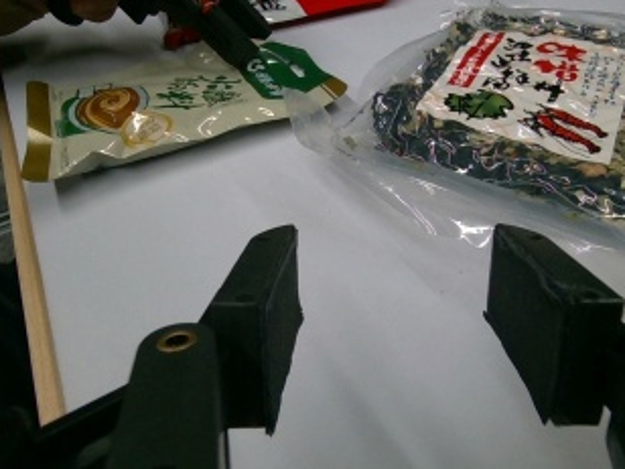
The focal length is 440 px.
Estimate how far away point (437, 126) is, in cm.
22.9
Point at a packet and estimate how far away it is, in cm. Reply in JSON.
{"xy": [116, 120], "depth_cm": 25.9}
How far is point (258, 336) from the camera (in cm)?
7.0
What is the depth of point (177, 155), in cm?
25.2
